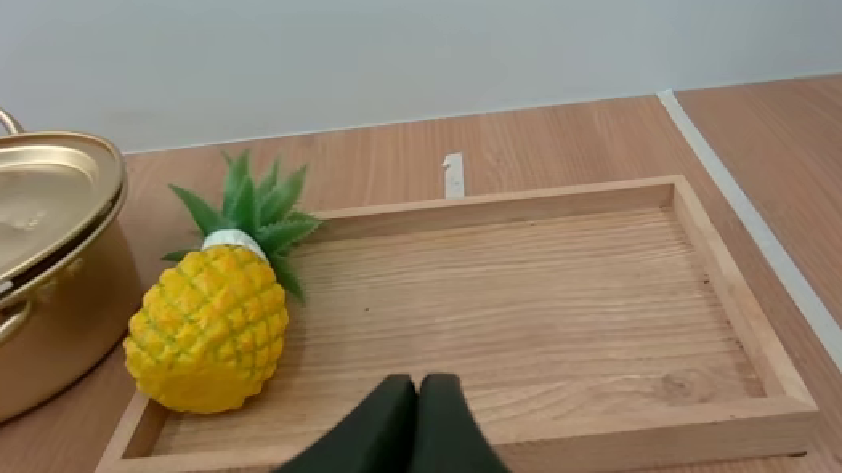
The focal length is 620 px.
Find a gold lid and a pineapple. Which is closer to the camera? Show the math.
Gold lid: pixel (42, 185), depth ≈ 30.5 cm
Pineapple: pixel (206, 331), depth ≈ 22.5 cm
Comparison: 22.5 < 30.5
Closer: pineapple
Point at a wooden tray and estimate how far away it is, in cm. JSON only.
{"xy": [602, 329], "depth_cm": 27.7}
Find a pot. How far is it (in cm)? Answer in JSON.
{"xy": [56, 282], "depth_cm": 26.0}
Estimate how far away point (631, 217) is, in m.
0.341
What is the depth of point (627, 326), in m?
0.278
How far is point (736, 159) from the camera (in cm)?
39.4
